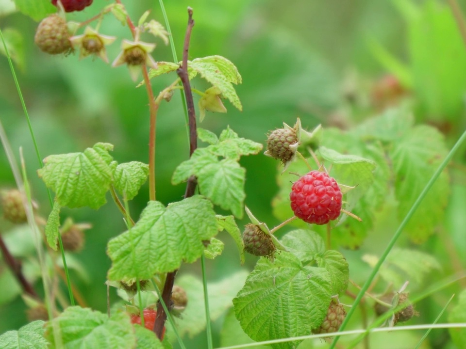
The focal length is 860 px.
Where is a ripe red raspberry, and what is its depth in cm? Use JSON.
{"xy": [316, 198], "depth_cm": 26.5}
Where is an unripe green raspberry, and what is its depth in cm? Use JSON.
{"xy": [53, 35], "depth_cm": 26.9}
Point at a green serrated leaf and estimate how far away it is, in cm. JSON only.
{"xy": [415, 178], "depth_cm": 36.8}
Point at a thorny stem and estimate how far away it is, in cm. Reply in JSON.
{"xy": [190, 181], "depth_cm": 26.4}
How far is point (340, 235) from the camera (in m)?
0.354
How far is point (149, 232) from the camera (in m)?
0.253
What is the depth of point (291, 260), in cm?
27.9
